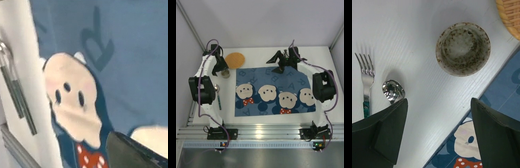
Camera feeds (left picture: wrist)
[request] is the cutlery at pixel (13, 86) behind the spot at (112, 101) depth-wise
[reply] Yes
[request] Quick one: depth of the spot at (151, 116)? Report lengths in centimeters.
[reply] 29.2 centimeters
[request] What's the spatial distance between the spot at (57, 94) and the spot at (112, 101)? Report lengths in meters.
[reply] 0.127 meters
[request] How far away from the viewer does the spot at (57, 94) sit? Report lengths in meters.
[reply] 0.442 meters
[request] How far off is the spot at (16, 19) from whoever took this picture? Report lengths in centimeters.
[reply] 47.9 centimeters
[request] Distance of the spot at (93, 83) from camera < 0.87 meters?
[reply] Yes
